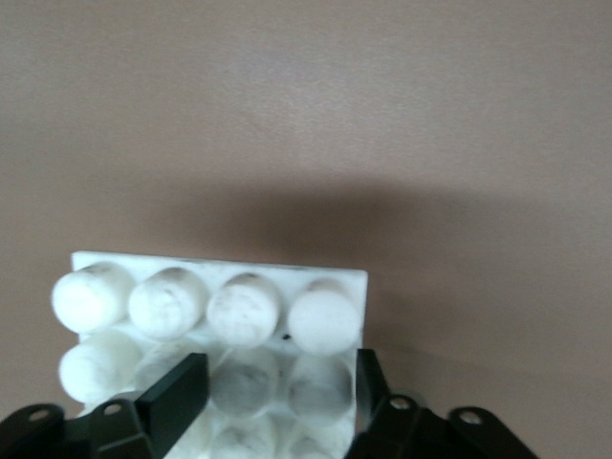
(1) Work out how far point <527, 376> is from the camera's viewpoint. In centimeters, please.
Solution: 15.6 centimeters
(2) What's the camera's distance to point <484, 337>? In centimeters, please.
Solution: 15.5 centimeters
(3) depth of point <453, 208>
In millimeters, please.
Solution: 147 millimeters
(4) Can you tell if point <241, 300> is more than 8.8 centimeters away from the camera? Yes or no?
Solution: yes
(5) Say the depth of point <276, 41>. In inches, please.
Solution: 5.6 inches
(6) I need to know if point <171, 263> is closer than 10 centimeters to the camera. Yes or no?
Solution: no
